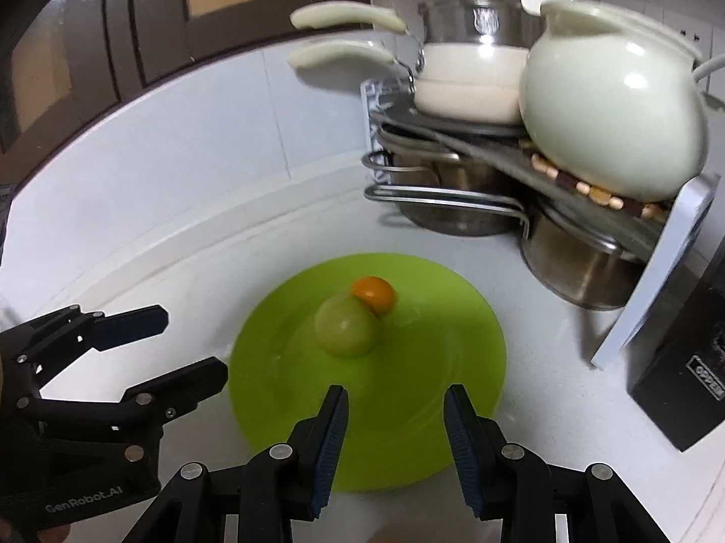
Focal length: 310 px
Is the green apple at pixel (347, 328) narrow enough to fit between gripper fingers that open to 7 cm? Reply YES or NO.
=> YES.
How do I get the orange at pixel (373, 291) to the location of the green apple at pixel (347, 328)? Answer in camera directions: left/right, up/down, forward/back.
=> 1.5 cm left, 2.7 cm down, 3.3 cm back.
